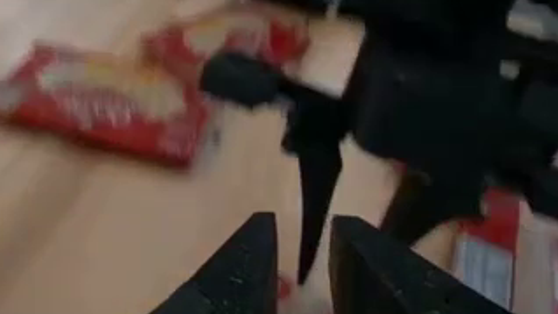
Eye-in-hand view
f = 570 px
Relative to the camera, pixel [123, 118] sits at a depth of 16.1 in.
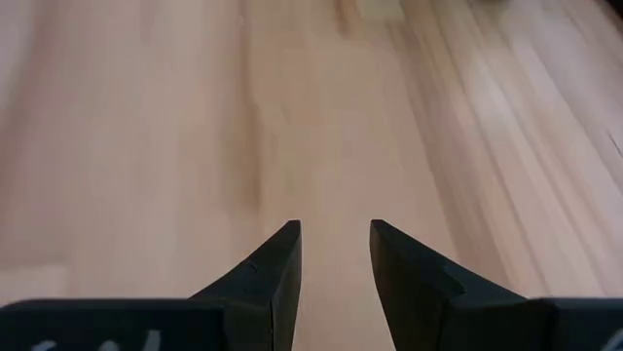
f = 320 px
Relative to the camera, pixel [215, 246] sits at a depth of 6.4 in.
